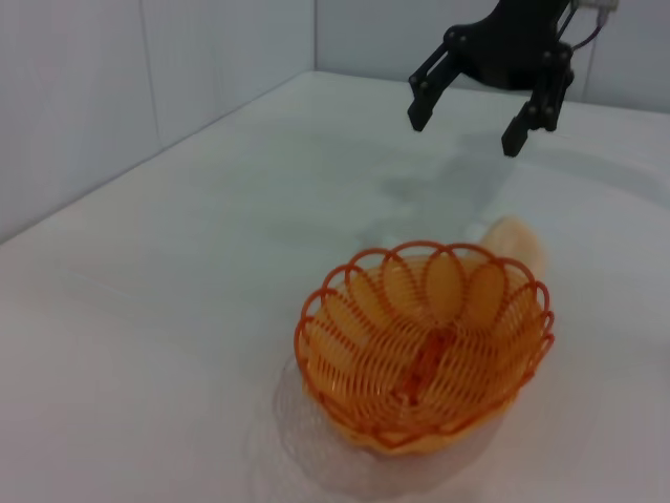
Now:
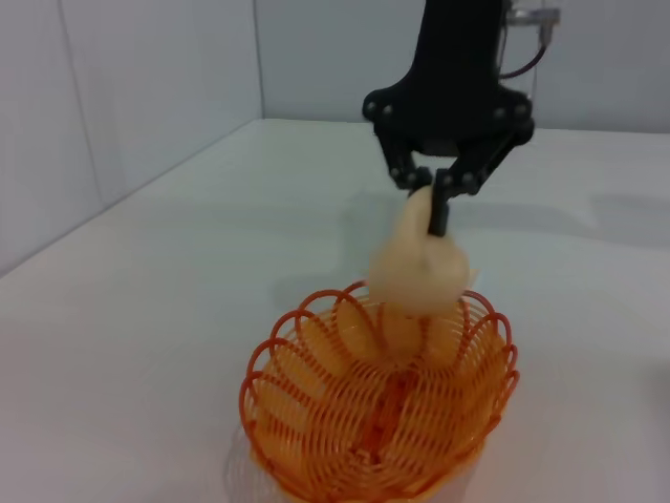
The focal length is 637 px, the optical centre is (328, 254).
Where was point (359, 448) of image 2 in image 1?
[398, 392]
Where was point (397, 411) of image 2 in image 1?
[435, 363]
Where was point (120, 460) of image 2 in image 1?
[182, 383]
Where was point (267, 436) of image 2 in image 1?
[317, 373]
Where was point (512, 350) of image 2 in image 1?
[549, 315]
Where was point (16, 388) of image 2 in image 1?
[86, 311]
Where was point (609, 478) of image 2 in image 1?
[629, 440]
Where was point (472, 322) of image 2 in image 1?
[512, 289]
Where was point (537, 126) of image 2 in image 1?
[588, 101]
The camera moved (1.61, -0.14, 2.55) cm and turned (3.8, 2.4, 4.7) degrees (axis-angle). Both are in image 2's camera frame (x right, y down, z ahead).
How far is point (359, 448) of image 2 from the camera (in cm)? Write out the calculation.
Match in image 1: (398, 392)
Lens distortion: small
With the camera's turn undone = (398, 392) rotated by (-3.8, -2.4, -4.7) degrees = (385, 431)
Disparity in x = 385 - 359 = 26 px
Pixels from centre = 385 - 328 = 57 px
Depth = (focal length × move right - pixels from centre × move ahead) / disparity = (637 × 1.61 - 57 × 2.55) / 26 = (1025.57 - 145.35) / 26 = 880.22 / 26 = 33.9 cm
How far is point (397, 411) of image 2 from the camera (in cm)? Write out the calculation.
Match in image 1: (435, 363)
Lens distortion: small
With the camera's turn undone = (435, 363) rotated by (-3.8, -2.4, -4.7) degrees = (419, 398)
Disparity in x = 419 - 397 = 22 px
Pixels from centre = 419 - 328 = 91 px
Depth = (focal length × move right - pixels from centre × move ahead) / disparity = (637 × 1.61 - 91 × 2.55) / 22 = (1025.57 - 232.05) / 22 = 793.52 / 22 = 36.1 cm
